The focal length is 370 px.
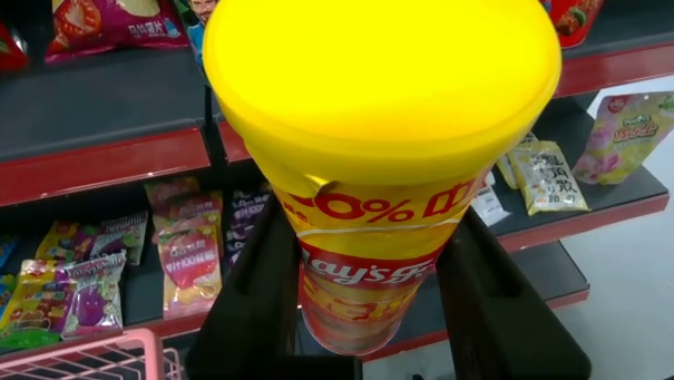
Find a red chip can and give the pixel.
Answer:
(383,161)

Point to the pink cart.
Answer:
(81, 344)

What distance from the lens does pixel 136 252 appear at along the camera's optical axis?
72.1cm

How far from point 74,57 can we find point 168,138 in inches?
8.89

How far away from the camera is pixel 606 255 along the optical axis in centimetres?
126.1

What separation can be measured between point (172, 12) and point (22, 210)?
24.31 inches

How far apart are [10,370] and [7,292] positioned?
37.8 cm

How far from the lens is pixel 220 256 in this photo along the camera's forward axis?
2.291ft

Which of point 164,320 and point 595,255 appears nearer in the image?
point 164,320

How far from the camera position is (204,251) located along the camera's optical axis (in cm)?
68.6

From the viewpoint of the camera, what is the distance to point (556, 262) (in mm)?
1108

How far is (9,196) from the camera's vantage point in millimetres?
345

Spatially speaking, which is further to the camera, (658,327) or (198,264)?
(658,327)

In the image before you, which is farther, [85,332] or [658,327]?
[658,327]

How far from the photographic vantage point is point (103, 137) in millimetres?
339

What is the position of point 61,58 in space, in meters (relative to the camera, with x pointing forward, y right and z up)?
(0.445, -0.337, 0.161)

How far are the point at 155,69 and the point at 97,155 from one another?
13.0cm

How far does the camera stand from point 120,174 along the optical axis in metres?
0.352

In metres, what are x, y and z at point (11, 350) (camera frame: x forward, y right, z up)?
(0.623, -0.570, -0.281)
